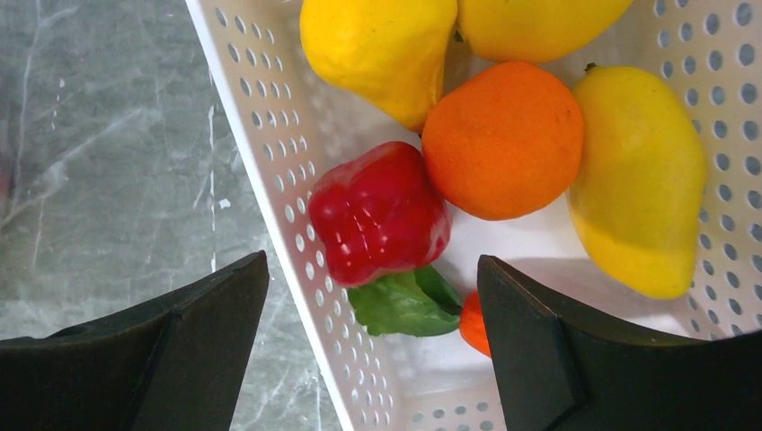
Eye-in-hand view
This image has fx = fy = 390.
Sorting the red pepper @ (379, 214) and the green leaf @ (404, 303) by pixel row counted from the top, smallest first, which ends up first in the list: the red pepper @ (379, 214) or the green leaf @ (404, 303)?
the red pepper
Ranking the objects by how close they appear to the image's bottom edge, closest first, does the red pepper @ (379, 214) rank above the green leaf @ (404, 303)?
no
